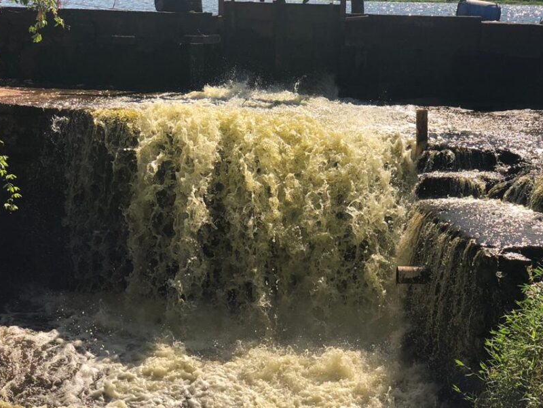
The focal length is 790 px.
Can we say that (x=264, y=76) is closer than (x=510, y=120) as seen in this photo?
No

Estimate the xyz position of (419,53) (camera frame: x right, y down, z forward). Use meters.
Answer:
(3.03, -3.09, 16.39)

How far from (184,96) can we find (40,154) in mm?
4105

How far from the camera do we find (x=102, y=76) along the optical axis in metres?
16.3

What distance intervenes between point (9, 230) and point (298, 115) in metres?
4.53

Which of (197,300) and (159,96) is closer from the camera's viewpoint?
(197,300)

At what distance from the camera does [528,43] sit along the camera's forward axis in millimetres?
16004

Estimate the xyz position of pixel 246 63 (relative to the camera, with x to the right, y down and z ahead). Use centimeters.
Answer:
(-52, -295, 1668)

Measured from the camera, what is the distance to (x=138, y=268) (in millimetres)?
10285

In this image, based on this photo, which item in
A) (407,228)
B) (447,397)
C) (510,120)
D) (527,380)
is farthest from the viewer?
(510,120)

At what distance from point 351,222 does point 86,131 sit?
394cm

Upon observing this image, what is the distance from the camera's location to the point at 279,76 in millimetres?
16467

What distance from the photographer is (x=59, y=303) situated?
10.4 metres

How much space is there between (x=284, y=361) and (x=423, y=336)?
4.90ft

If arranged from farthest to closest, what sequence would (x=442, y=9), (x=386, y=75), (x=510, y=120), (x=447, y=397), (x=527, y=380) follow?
(x=442, y=9) > (x=386, y=75) > (x=510, y=120) > (x=447, y=397) > (x=527, y=380)

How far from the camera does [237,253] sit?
995 cm

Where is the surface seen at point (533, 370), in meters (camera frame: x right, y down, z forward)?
(1.89, 1.20, 5.79)

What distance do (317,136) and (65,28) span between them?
25.8ft

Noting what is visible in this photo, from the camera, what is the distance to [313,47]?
653 inches

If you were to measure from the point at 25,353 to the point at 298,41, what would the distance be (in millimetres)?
9851

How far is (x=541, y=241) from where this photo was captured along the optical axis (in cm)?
762

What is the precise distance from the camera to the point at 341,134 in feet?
33.9

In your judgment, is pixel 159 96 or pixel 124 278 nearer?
pixel 124 278
